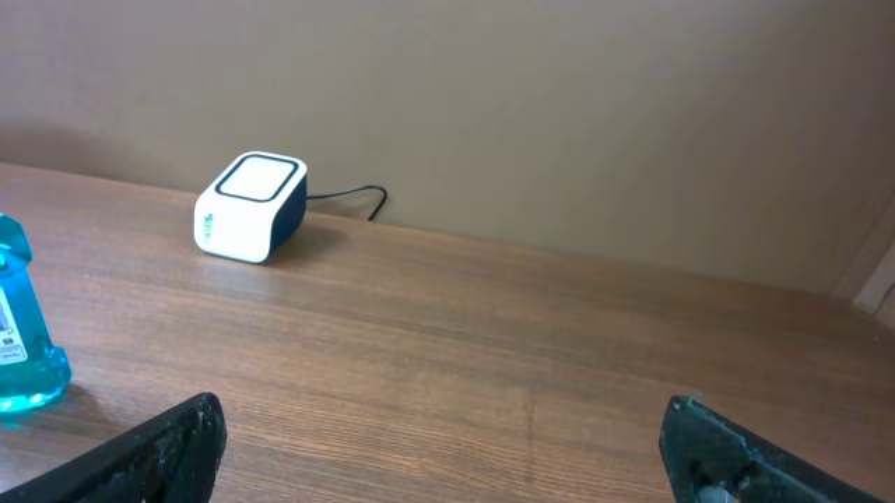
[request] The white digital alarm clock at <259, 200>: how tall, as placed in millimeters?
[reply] 84 mm
